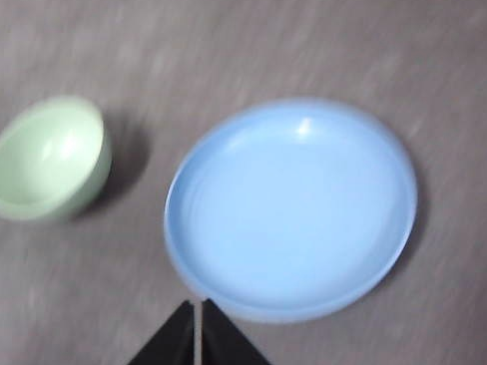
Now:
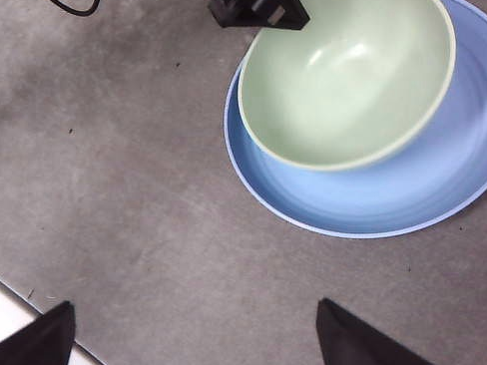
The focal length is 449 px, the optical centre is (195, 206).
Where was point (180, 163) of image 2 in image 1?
[131, 268]
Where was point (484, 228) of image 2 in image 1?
[405, 292]
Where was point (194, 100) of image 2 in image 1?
[138, 210]
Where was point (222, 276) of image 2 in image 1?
out of view
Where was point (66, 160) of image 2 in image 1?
[23, 280]
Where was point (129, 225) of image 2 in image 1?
[87, 336]
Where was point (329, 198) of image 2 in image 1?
[268, 283]
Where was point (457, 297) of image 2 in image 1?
[395, 360]
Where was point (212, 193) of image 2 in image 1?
[163, 293]
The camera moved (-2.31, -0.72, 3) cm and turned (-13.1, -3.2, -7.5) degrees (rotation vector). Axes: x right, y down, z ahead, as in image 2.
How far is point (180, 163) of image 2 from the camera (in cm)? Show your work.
In image 1: (131, 268)
Lens distortion: small
Without the rotation = (131, 268) rotated by (13.1, 3.2, 7.5) degrees = (156, 158)
Disparity in x = 156 - 180 = -24 px
Pixels from centre = 156 - 195 = -39 px
Depth = (focal length * move right - pixels from centre * move ahead) / disparity = (449 * (-2.31) - (-39) * 3) / (-24) = (-1037.19 - (-117)) / (-24) = -920.19 / (-24) = 38.3 cm
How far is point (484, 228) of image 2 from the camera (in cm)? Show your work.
In image 1: (405, 292)
Lens distortion: small
Without the rotation = (405, 292) rotated by (13.1, 3.2, 7.5) degrees = (424, 218)
Disparity in x = 424 - 484 = -60 px
Pixels from centre = 424 - 195 = 229 px
Depth = (focal length * move right - pixels from centre * move ahead) / disparity = (449 * (-2.31) - 229 * 3) / (-60) = (-1037.19 - 687) / (-60) = -1724.19 / (-60) = 28.7 cm
